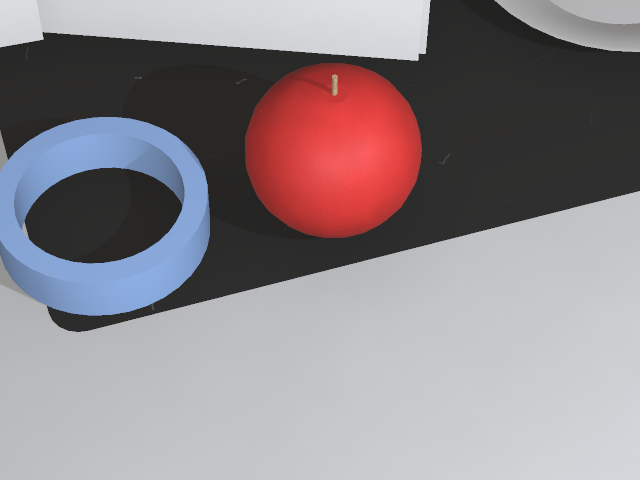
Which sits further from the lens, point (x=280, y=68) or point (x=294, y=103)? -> point (x=280, y=68)
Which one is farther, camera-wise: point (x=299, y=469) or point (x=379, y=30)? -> point (x=379, y=30)
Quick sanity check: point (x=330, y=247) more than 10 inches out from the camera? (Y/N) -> Y
